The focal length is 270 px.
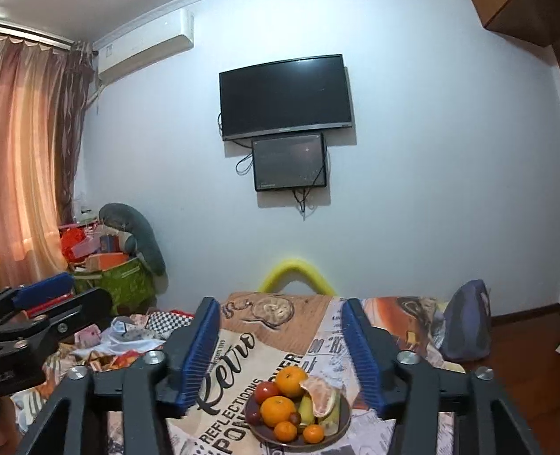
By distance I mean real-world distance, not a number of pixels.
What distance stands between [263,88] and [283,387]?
4.706 ft

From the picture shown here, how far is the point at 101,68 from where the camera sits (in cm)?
151.4

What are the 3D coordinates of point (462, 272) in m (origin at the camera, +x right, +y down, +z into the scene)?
(1.111, 0.262, 1.380)

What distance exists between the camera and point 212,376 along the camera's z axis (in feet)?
1.699

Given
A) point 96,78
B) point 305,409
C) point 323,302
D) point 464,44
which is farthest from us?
point 96,78

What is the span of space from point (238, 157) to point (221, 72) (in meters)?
0.543

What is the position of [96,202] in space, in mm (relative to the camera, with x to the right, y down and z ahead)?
(-1466, -211, 1827)

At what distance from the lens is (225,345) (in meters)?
0.652

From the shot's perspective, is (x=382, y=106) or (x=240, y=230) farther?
(x=240, y=230)

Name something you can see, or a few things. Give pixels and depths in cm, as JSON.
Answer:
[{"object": "red apple", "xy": [266, 391], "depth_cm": 44.3}, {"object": "dark round plate", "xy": [342, 427], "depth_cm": 36.2}, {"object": "newspaper-print cloth", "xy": [234, 454], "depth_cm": 32.4}, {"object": "blue-grey bag", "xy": [468, 321], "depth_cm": 115.5}]

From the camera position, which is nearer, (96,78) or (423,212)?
(423,212)

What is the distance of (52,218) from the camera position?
1.423 meters

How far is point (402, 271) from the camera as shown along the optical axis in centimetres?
145.9

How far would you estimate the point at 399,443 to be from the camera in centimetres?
4.4

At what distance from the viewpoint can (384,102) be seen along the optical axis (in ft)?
4.391

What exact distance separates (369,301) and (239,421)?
0.517 metres

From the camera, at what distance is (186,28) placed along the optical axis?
1.386m

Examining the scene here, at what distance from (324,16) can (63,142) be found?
204.1 cm
